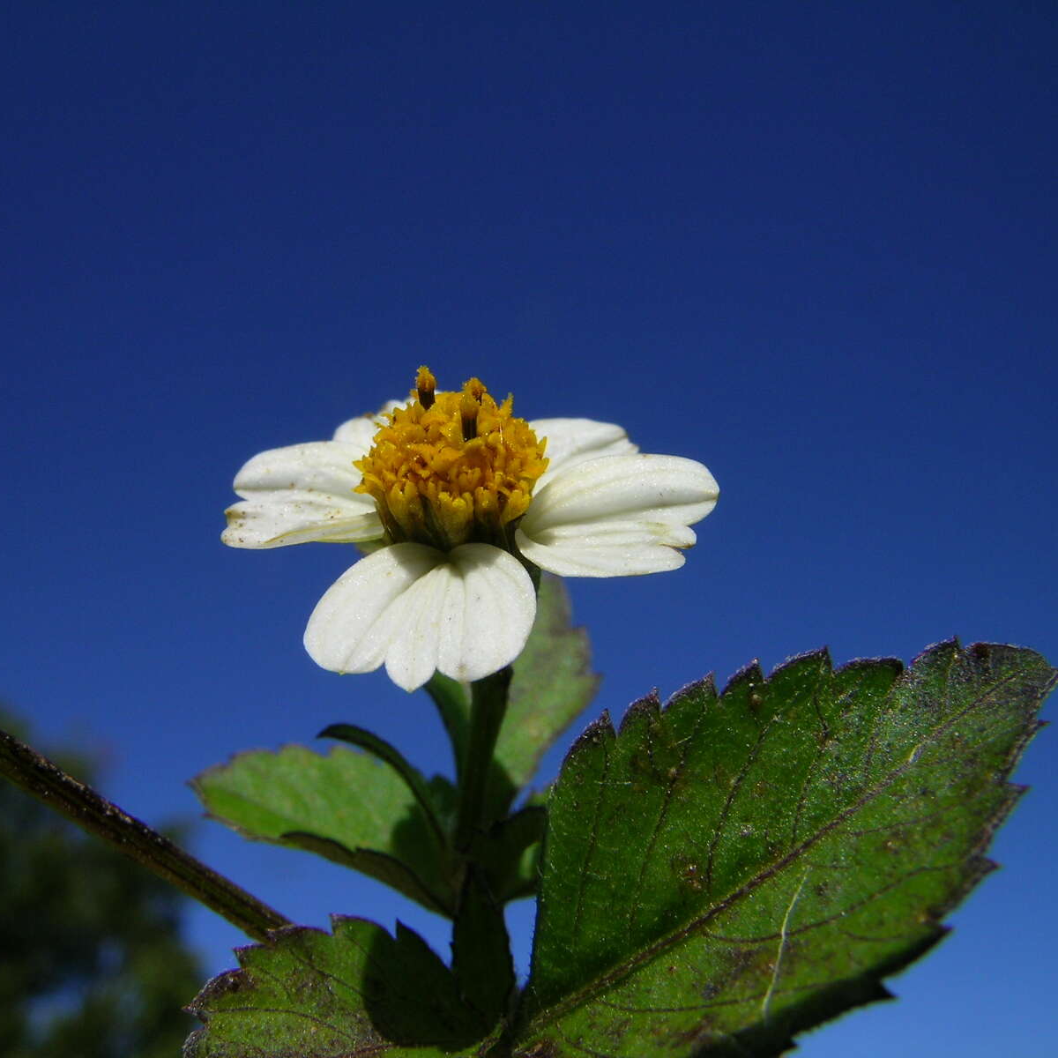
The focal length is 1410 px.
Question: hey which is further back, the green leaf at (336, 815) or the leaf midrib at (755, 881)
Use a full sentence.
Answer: Of the green leaf at (336, 815) and the leaf midrib at (755, 881), the one farther from the camera is the green leaf.

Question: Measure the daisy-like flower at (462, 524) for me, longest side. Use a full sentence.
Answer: Along its longest axis, the daisy-like flower at (462, 524) measures 3.0 cm.

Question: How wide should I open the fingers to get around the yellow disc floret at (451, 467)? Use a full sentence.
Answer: Measured across, the yellow disc floret at (451, 467) comes to 1.1 cm.

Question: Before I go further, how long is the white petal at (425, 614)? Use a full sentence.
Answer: End to end, the white petal at (425, 614) spans about 1.3 cm.

